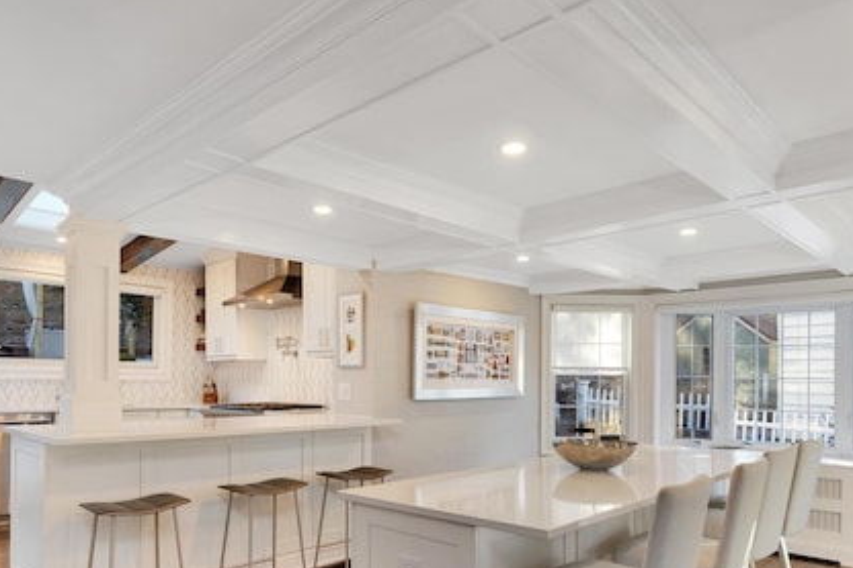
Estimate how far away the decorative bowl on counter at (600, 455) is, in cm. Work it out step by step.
Opposite edges: (554, 447), (636, 450)
True size ≈ 38.9 cm
Size in the image = √((636 - 554)² + (450 - 447)²) = 82 px
Focal length ≈ 630 px
Distance from the camera = focal length · true size / size in the image = 630 · 38.9 / 82 = 298.9 cm
